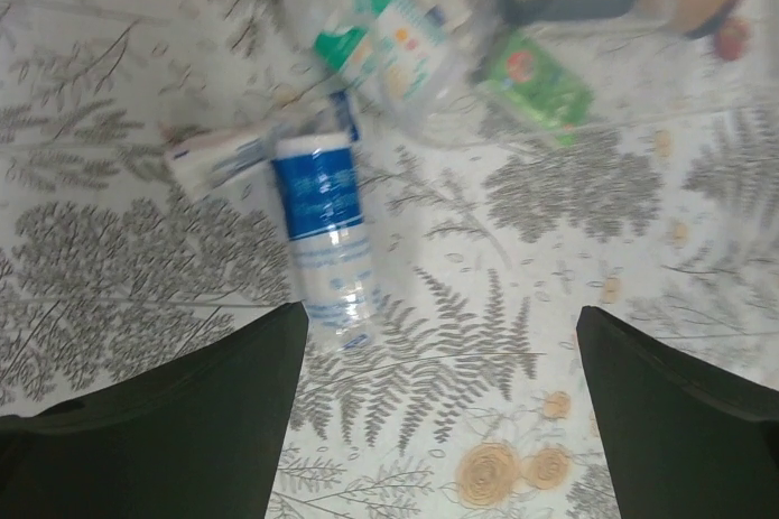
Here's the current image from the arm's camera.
the green packet located at 545,95 L/R	right
tool tip to the green packet located at 545,95 along axis (mm)	138
